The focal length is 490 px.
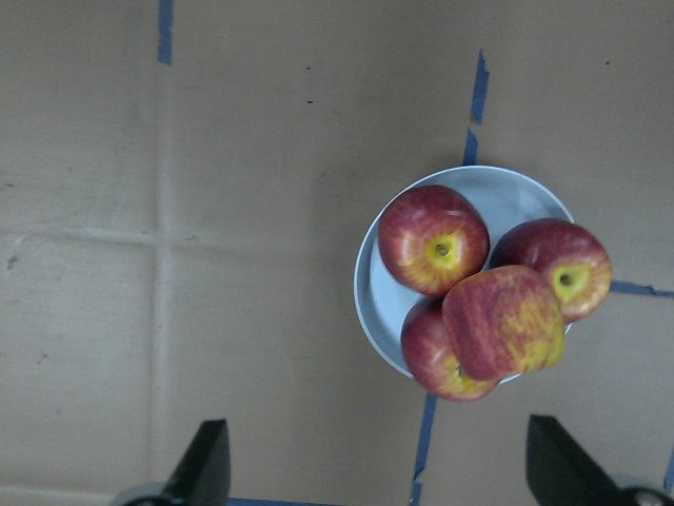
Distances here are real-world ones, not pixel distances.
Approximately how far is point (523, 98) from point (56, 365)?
0.433 meters

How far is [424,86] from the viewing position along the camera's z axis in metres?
0.367

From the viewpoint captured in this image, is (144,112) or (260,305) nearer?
(144,112)

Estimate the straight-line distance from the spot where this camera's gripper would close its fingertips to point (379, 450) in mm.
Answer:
300

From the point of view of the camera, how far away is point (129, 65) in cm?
35.7

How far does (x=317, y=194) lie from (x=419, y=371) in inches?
6.07

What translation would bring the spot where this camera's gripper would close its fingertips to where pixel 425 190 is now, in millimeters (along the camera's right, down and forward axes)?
(47, -101, 170)

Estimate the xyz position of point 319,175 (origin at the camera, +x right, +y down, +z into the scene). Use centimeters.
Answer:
(-1.5, -6.1, 38.0)

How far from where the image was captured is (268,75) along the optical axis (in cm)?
36.2

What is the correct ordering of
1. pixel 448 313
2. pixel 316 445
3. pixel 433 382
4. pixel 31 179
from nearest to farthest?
pixel 448 313 → pixel 433 382 → pixel 31 179 → pixel 316 445

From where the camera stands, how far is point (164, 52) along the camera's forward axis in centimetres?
35.6

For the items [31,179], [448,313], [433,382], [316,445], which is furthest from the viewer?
[316,445]

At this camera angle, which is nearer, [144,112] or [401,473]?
[144,112]

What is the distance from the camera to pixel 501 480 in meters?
0.447

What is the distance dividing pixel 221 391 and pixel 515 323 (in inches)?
10.01

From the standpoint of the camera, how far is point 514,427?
17.13 inches

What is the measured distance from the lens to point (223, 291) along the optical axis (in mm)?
398

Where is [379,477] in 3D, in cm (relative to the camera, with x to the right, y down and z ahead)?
(3.7, 20.1, 44.1)

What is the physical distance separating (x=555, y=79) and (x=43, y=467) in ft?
1.751

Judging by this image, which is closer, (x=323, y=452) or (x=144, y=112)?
(x=144, y=112)

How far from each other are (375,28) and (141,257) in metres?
0.250

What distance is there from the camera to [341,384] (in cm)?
42.0

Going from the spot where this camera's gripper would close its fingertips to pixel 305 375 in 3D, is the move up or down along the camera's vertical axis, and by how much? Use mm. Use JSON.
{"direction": "down", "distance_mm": 45}

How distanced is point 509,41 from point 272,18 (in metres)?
0.175

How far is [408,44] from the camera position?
360 millimetres

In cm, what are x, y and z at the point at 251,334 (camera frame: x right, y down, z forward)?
(-7.2, 6.6, 40.7)

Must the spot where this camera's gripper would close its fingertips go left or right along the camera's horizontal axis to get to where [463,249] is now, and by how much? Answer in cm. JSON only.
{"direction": "right", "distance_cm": 7.1}
